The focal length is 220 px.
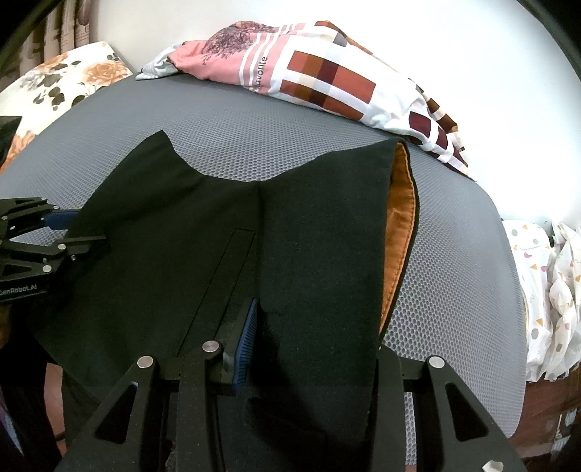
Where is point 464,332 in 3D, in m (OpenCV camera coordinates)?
(0.225, 0.113, 0.205)

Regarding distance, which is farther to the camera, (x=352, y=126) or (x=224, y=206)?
(x=352, y=126)

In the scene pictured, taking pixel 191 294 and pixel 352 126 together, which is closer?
pixel 191 294

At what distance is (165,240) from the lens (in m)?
0.18

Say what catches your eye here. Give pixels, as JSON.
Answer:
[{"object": "floral cushion", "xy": [55, 87]}, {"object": "pants", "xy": [309, 236]}]

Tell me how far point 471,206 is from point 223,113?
1.725ft

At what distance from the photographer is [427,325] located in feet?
0.67

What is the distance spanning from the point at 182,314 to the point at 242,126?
0.30m

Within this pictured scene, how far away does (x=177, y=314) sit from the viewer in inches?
5.79

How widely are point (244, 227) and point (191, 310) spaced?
83 millimetres

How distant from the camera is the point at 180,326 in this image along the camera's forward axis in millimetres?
142

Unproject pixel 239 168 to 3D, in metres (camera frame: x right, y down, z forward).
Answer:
(-0.064, -0.098, 0.274)

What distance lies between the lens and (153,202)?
18.8 centimetres

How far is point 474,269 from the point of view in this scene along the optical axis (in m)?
0.27

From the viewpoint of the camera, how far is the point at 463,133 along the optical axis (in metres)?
0.41

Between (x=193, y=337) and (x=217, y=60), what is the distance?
1.694 ft

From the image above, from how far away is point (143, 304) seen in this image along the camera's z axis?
14.6 cm

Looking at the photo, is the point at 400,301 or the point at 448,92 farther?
the point at 448,92
